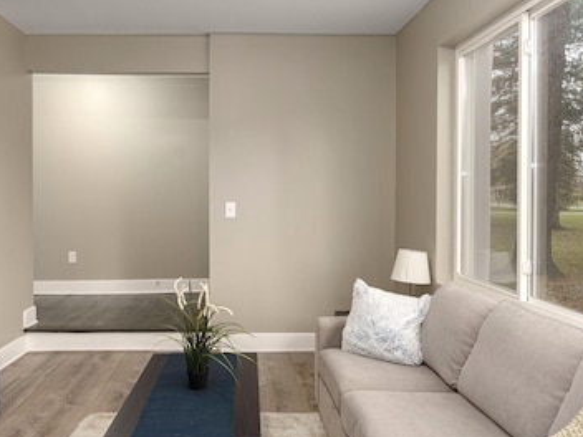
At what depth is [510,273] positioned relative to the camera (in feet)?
9.43

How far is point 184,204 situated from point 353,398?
4.23 metres

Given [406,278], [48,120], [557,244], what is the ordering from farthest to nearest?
[48,120] > [406,278] > [557,244]

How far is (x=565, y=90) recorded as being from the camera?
94.5 inches

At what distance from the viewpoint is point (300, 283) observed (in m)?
4.43

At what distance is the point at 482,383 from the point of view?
7.12ft

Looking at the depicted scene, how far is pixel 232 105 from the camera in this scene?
169 inches

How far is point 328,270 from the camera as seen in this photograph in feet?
14.6

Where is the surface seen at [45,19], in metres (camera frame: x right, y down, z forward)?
(-1.91, -1.55, 3.80)

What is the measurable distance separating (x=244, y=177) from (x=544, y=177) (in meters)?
2.41

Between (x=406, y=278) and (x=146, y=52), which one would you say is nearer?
(x=406, y=278)

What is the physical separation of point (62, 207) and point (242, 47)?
3.10 m

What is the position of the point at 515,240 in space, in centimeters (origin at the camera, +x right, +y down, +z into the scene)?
(117, 11, 279)

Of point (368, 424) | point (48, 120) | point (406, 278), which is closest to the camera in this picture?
point (368, 424)

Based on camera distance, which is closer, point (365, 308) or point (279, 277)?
point (365, 308)

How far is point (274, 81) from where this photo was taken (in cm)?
433

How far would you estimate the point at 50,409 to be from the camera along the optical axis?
10.1ft

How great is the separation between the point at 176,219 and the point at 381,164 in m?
2.74

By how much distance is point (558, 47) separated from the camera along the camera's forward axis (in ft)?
8.06

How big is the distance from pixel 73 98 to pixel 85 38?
1.81 m

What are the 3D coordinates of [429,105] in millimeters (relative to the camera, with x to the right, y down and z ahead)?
(974, -812, 3703)

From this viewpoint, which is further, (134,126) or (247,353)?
(134,126)

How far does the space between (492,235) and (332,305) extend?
1742mm
